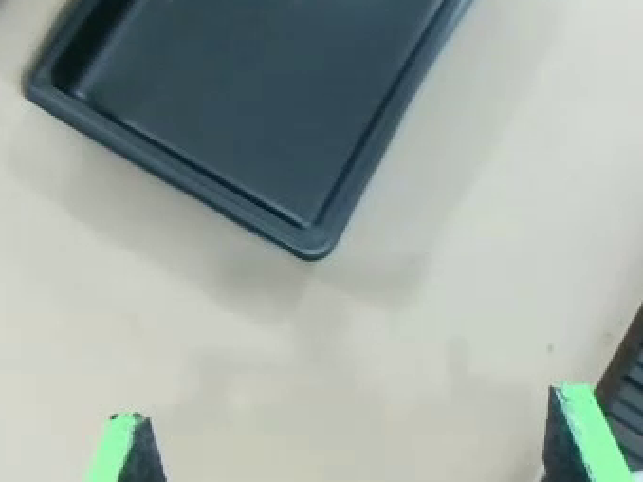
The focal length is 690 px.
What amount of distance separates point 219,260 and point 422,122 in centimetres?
9.9

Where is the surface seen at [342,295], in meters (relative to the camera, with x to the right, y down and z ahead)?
(0.008, 0.021, 0.267)

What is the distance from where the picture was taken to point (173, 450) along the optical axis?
25.9 centimetres

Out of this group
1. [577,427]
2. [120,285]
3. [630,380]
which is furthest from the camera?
[120,285]

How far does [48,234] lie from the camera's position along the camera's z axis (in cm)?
26.8

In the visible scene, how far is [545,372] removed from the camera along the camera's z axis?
26.5 cm

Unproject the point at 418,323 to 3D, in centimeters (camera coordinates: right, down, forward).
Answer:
(3.8, 3.2, 26.6)

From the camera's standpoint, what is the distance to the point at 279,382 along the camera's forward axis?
263mm

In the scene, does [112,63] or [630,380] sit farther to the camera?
[112,63]

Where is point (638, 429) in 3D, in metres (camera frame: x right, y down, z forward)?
(0.122, 0.074, 0.241)

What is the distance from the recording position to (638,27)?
28.3 centimetres

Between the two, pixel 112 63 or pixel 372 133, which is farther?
pixel 112 63

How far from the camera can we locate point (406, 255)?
26.9 cm

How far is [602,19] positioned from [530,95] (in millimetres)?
55

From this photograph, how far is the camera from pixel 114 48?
0.897 ft

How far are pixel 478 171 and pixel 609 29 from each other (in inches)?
3.75

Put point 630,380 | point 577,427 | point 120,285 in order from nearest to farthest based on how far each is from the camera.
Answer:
1. point 577,427
2. point 630,380
3. point 120,285

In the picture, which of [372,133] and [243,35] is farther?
[243,35]

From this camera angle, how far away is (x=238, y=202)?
0.243 m

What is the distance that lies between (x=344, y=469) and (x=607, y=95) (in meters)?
0.194

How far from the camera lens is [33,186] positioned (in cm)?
26.9

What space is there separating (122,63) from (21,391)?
0.462 ft

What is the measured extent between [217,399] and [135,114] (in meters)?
0.118
